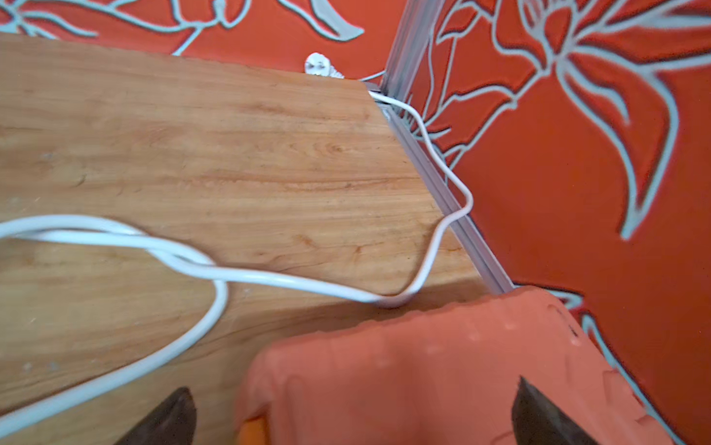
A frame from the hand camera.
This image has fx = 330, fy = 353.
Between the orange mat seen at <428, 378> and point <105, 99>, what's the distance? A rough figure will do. 33 cm or so.
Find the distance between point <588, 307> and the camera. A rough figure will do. Around 28 cm.
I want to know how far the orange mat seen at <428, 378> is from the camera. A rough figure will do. About 14 cm.
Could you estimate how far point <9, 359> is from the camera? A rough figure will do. It's about 15 cm away.
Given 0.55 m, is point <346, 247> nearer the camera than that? yes
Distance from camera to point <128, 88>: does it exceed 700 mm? no
